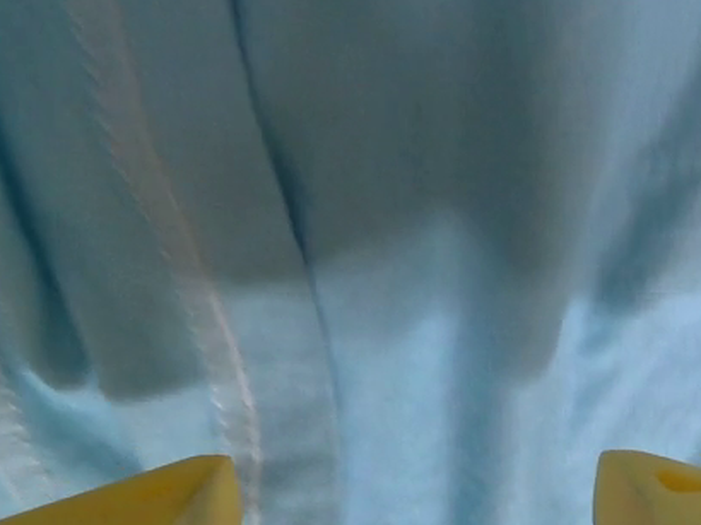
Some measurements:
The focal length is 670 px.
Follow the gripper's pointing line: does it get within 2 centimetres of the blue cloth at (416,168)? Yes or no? no
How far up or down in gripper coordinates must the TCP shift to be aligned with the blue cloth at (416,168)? 3.6 centimetres up
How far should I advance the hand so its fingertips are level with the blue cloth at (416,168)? 2.8 centimetres
